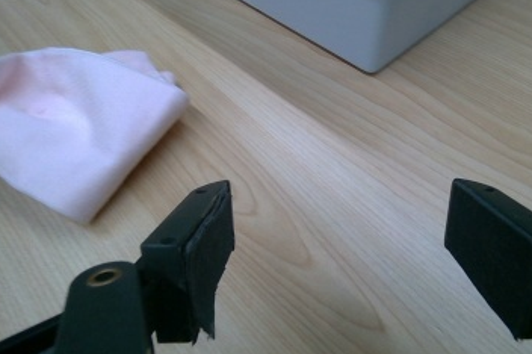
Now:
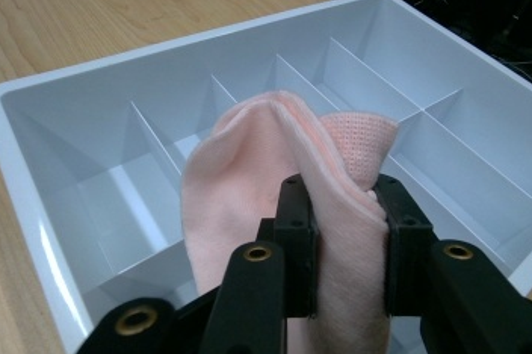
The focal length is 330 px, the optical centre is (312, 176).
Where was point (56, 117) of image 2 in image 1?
out of view
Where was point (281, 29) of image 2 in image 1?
out of view
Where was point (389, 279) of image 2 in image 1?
on the gripper
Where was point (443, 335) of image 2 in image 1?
on the gripper
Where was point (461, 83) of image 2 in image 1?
out of view
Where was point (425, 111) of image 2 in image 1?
out of view
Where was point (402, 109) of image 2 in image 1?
out of view
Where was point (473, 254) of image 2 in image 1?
on the gripper
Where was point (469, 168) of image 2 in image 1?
out of view
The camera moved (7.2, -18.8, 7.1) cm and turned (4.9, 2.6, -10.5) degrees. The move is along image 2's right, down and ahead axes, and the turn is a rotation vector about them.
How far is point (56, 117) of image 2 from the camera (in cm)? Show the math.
In image 1: out of view, so can't triangulate
Estimated depth ≈ 19.3 cm
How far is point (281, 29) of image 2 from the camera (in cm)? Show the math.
In image 1: out of view, so can't triangulate
Estimated depth ≈ 25.8 cm
